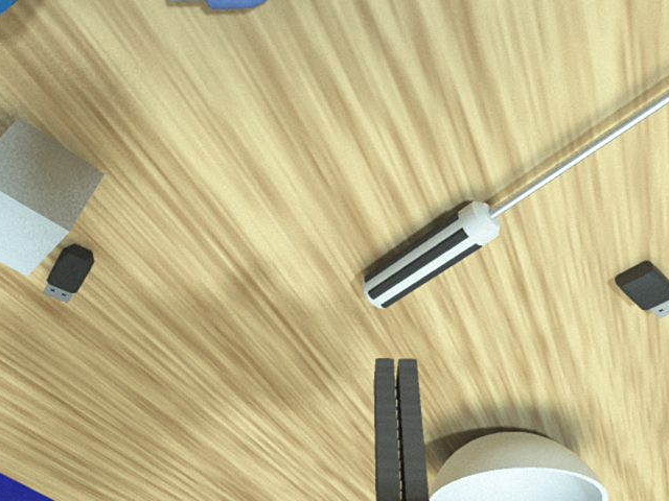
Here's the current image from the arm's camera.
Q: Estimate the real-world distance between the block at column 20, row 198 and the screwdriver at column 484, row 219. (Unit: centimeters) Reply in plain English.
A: ~16.7 cm
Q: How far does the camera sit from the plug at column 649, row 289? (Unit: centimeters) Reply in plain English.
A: About 24.3 cm.
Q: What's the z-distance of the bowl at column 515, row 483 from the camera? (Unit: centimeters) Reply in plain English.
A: The depth is 38.7 cm.
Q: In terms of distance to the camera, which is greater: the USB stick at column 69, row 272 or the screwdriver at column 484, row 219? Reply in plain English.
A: The USB stick, by depth.
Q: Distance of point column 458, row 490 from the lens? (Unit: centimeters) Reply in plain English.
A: Somewhere near 38.2 cm.
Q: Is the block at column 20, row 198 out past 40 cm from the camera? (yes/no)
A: No
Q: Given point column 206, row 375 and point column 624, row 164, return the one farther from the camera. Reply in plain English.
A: The more distant is point column 206, row 375.
